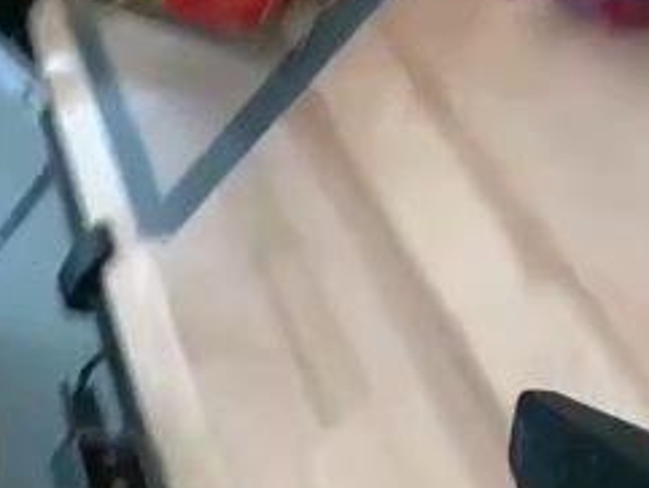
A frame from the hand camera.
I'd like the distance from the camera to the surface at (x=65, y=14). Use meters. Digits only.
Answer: 0.637
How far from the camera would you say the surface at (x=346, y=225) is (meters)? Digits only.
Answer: 0.407
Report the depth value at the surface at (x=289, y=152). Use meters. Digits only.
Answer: 0.442
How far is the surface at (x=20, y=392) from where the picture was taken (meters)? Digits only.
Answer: 2.114
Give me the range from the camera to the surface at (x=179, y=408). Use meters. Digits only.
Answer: 0.455
